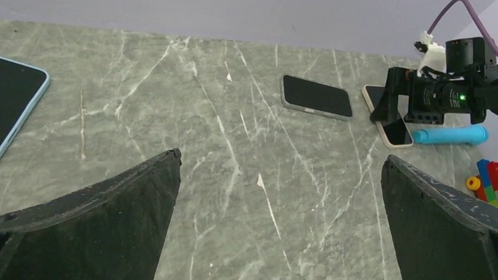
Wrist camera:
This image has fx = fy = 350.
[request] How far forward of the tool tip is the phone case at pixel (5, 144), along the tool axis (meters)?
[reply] approximately 0.131 meters
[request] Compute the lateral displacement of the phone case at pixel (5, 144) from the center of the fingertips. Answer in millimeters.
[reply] 313 millimeters left
